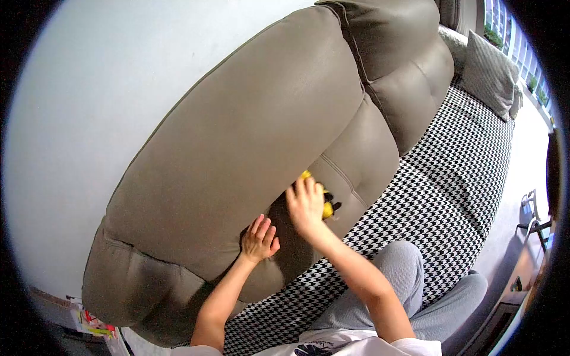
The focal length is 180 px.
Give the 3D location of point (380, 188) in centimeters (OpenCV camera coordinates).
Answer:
(31.7, 4.3, 52.2)

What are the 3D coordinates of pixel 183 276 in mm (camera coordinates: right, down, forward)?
(-329, 342, 485)

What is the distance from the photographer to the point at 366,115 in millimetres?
460

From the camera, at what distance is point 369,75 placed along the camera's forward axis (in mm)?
461

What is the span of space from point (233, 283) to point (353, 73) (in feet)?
2.019

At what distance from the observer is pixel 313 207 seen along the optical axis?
38.6 cm

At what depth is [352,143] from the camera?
1.460ft

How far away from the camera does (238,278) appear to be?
428 millimetres

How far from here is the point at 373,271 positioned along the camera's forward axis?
0.317 m

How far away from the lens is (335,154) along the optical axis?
1.432 feet

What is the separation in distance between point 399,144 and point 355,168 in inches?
10.68

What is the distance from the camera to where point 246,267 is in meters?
0.446

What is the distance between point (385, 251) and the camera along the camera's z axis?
38.8cm

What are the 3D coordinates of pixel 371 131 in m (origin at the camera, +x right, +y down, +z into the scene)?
(0.257, -0.126, 0.466)
